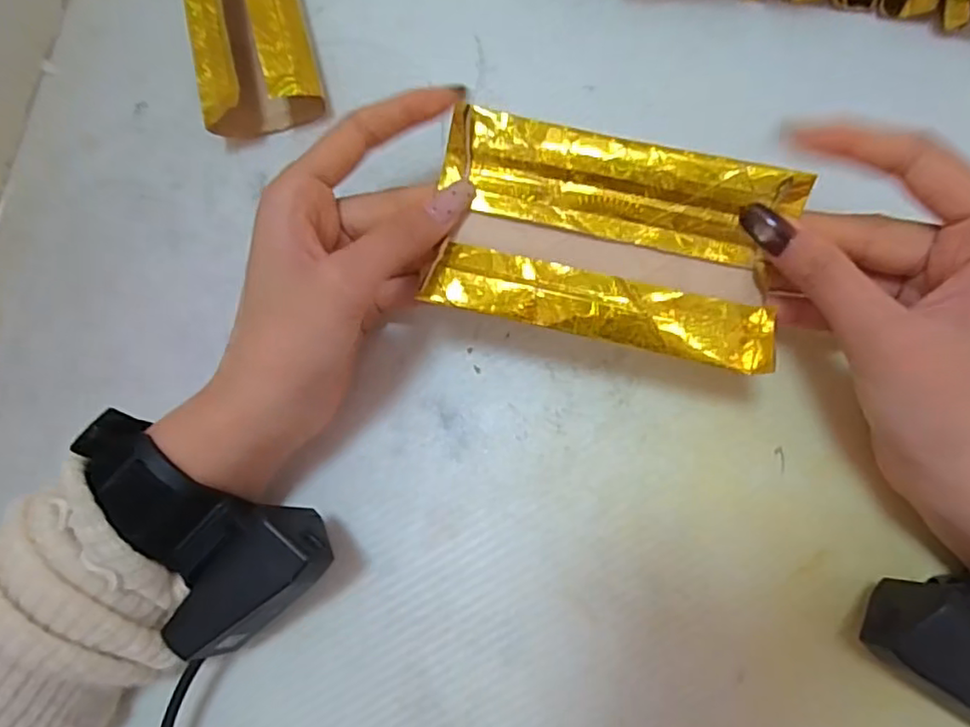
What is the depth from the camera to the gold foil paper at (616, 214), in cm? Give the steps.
Edge pixels: (446, 139), (799, 212)
Real size across the line of sight ~ 13.4 cm
Size in the image = sqrt((799 - 446)**2 + (212 - 139)**2) = 360 px
Focal length ~ 610 px
Distance = focal length * real size / size in the image = 610 * 13.4 / 360 = 22.7 cm
